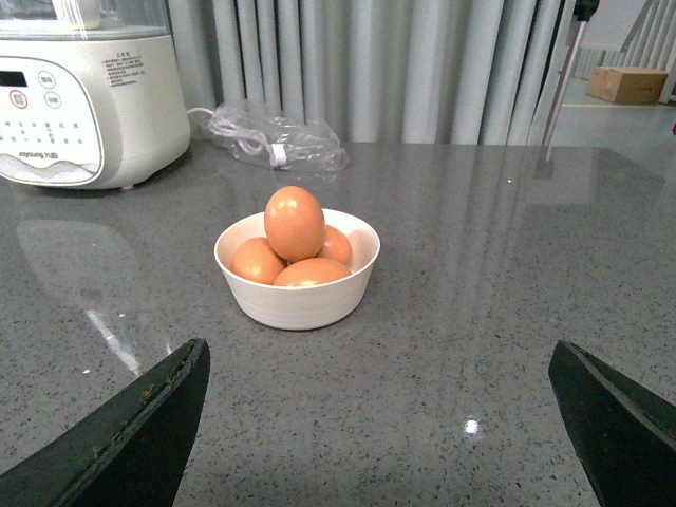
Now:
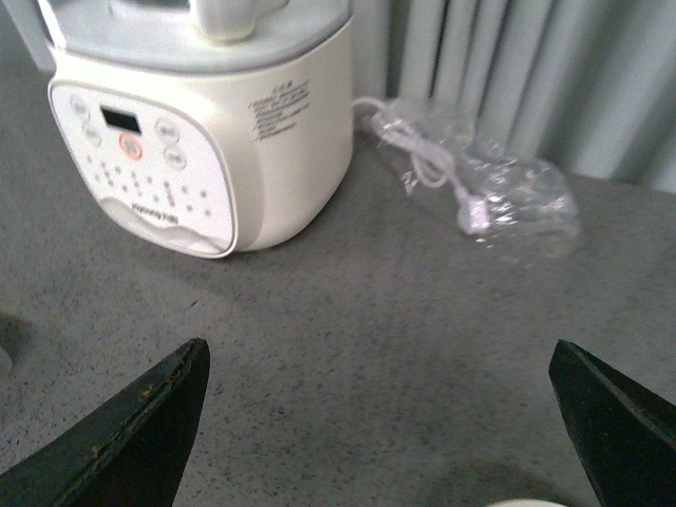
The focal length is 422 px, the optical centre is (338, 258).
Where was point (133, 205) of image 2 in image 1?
[21, 153]
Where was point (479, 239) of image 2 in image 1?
[282, 167]
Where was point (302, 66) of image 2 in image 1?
[135, 45]
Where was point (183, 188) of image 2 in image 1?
[60, 124]
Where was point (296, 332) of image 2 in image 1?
[154, 215]
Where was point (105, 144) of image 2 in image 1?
out of view
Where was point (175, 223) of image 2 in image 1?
[55, 159]
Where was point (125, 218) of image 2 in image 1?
[14, 168]
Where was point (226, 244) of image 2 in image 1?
[96, 167]
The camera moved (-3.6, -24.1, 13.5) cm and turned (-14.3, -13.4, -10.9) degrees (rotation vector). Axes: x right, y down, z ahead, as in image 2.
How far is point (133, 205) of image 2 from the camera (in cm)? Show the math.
Match in image 1: (21, 153)
Lens distortion: small
Corrected for the turn = (21, 153) rotated by (14.3, 13.4, 10.9) degrees = (163, 4)
Parallax in y = 4 - 205 = -201 px
Pixels from centre = 4 - 258 = -254 px
Depth = (focal length × move down - pixels from centre × move ahead) / parallax = (422 × (-24.1) - (-254) × 13.5) / (-201) = (-10170.2 - (-3429)) / (-201) = -6741.2 / (-201) = 33.5 cm
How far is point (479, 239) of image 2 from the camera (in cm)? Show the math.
Match in image 1: (282, 167)
Lens distortion: small
Corrected for the turn = (282, 167) rotated by (14.3, 13.4, 10.9) degrees = (411, 48)
Parallax in y = 48 - 239 = -191 px
Pixels from centre = 48 - 258 = -210 px
Depth = (focal length × move down - pixels from centre × move ahead) / parallax = (422 × (-24.1) - (-210) × 13.5) / (-191) = (-10170.2 - (-2835)) / (-191) = -7335.2 / (-191) = 38.4 cm
